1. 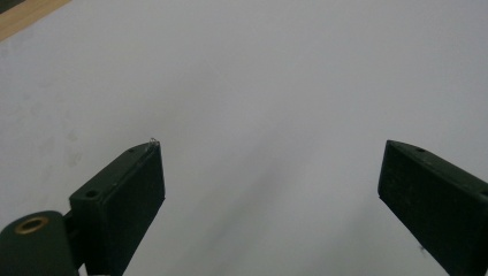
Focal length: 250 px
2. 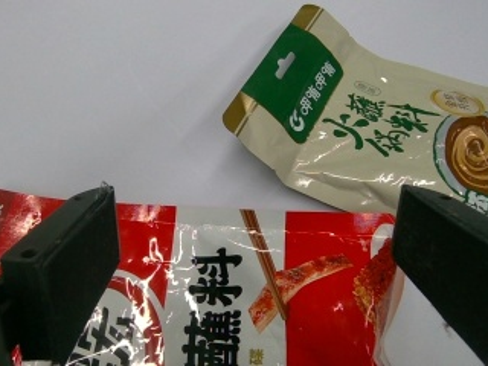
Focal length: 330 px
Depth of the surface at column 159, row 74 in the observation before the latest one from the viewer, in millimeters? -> 231 millimeters
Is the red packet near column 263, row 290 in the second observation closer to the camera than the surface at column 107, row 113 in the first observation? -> yes
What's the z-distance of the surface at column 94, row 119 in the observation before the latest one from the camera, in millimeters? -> 214 millimeters
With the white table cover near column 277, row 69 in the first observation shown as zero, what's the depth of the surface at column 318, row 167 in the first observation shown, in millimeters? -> -41 millimeters
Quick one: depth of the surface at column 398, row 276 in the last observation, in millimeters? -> 160 millimeters
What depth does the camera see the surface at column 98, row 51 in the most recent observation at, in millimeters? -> 241 millimeters
